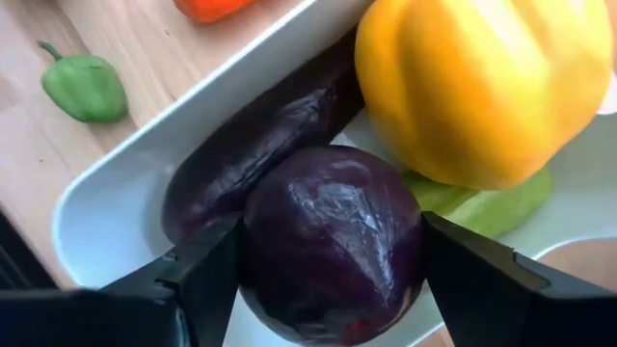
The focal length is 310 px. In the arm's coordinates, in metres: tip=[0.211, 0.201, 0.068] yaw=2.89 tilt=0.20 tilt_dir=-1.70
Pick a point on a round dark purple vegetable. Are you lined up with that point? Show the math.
Round dark purple vegetable: at (332, 240)
Spot straight below the gripper: (338, 227)
Offset right in the picture ≈ -0.003 m
Offset up in the picture ≈ 0.005 m, after correcting for the viewing angle (in raw pixels, the point is below the landing spot)
Picture right, in the arm's axes = (cos(yaw), sin(yaw)) = (cos(2.89), sin(2.89)) = (-0.969, 0.249)
Picture up, in the arm's axes = (-sin(yaw), cos(yaw)) = (-0.249, -0.969)
Move = offset right × picture right + offset up × picture up = -0.003 × (-0.969, 0.249) + 0.005 × (-0.249, -0.969) = (0.002, -0.006) m
Target = tip + move = (0.211, 0.201) + (0.002, -0.006) = (0.213, 0.195) m
Length of the move = √(0.002² + (-0.006)²) = 0.006 m
Lined up (within 0.02 m)? 0.006 < 0.02, so yes
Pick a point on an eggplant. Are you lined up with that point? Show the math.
Eggplant: at (245, 145)
Spot straight below the gripper: (338, 227)
Offset right in the picture ≈ -0.038 m
Offset up in the picture ≈ 0.027 m
Picture right, in the arm's axes = (cos(yaw), sin(yaw)) = (cos(2.89), sin(2.89)) = (-0.969, 0.249)
Picture up, in the arm's axes = (-sin(yaw), cos(yaw)) = (-0.249, -0.969)
Move = offset right × picture right + offset up × picture up = -0.038 × (-0.969, 0.249) + 0.027 × (-0.249, -0.969) = (0.030, -0.036) m
Target = tip + move = (0.211, 0.201) + (0.030, -0.036) = (0.241, 0.165) m
Length of the move = √(0.030² + (-0.036)²) = 0.047 m
Lined up (within 0.02 m)? 0.047 ≥ 0.02, so no
